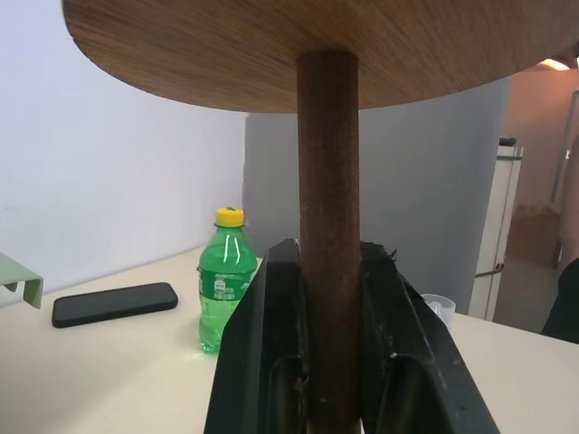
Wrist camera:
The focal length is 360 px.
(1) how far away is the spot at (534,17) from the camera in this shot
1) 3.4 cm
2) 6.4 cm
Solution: 2
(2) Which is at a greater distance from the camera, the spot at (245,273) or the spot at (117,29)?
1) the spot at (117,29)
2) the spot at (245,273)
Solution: 2
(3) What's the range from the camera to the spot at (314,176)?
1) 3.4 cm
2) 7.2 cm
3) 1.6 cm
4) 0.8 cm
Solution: 2
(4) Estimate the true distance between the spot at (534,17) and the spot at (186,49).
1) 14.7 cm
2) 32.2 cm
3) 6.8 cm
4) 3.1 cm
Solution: 3
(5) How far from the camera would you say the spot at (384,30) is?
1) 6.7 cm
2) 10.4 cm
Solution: 1
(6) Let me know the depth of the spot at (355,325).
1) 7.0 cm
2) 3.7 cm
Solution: 1
